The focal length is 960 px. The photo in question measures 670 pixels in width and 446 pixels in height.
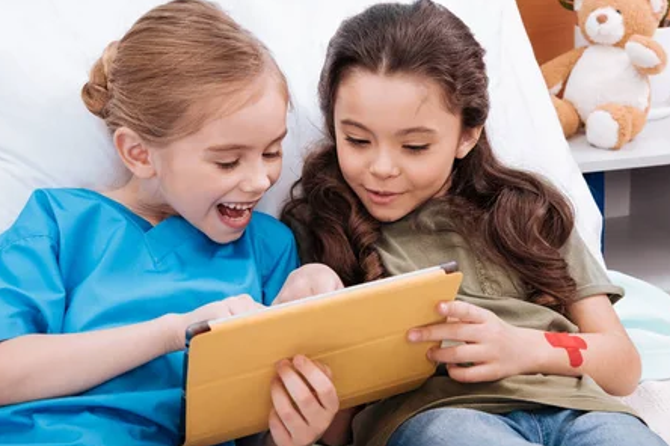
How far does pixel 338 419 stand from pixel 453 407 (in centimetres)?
18

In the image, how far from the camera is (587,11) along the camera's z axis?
1748mm

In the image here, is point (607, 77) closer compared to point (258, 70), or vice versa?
point (258, 70)

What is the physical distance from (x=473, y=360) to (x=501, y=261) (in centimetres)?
21

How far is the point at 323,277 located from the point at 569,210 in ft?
1.17

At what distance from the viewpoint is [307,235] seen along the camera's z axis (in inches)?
49.5

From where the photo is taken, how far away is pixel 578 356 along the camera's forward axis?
43.8 inches

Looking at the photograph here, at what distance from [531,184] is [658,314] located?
1.00 feet

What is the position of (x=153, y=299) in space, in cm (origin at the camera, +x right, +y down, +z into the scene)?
(-20, 9, 108)

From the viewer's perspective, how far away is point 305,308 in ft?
2.73

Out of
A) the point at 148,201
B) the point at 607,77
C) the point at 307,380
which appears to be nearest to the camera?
the point at 307,380

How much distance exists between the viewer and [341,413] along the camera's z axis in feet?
3.83

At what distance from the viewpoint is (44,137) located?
1240 mm

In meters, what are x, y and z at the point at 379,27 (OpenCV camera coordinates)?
(0.05, -0.23, 1.15)

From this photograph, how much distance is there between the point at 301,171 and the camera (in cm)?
134

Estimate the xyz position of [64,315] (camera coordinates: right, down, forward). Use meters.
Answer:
(-0.30, 0.10, 1.06)

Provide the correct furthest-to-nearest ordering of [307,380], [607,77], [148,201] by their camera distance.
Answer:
[607,77] > [148,201] > [307,380]

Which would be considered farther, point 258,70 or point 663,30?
point 663,30

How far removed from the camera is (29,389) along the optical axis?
0.99 meters

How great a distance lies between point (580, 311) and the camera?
3.93 ft

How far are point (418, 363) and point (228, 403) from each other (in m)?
0.21

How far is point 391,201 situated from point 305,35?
0.37 metres

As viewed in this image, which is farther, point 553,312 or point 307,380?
point 553,312
